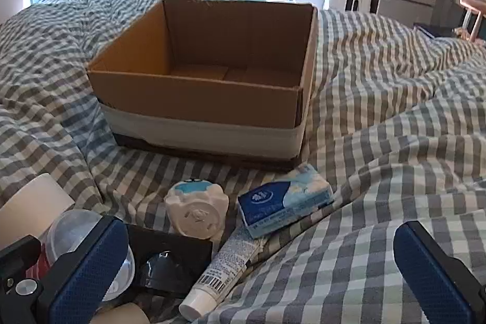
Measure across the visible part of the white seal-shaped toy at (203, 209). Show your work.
True size ≈ 5.0 cm
Opposite edges: (165, 202), (225, 214)
Size in pixels = √((225 − 165)² + (214 − 202)²) = 61 px
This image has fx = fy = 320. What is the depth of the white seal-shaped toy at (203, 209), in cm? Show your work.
Depth = focal length × true size ÷ size in pixels = 320 × 5.0 ÷ 61 = 26.2 cm
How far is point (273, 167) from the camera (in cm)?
32.6
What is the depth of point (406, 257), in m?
0.091
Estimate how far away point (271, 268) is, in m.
0.198
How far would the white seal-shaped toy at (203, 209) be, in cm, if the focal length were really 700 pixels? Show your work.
Depth = focal length × true size ÷ size in pixels = 700 × 5.0 ÷ 61 = 57.4 cm
